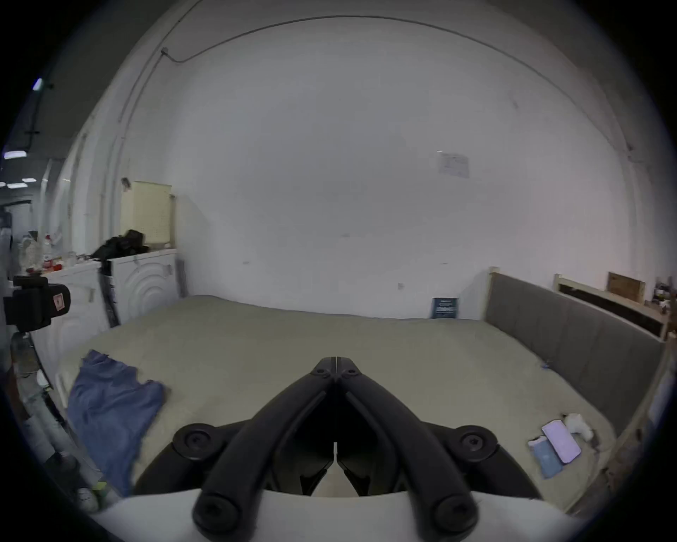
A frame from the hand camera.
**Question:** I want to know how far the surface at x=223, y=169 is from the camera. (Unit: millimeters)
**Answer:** ~1124 mm.

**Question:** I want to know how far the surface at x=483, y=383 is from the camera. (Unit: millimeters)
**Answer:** ~477 mm.

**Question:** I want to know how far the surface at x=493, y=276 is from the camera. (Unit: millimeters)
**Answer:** ~1011 mm.

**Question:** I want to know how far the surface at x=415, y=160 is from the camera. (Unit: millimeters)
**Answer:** ~1016 mm.

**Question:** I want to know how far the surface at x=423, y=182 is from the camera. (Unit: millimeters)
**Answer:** ~1034 mm.

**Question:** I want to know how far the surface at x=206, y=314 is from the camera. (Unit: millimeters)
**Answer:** ~965 mm.

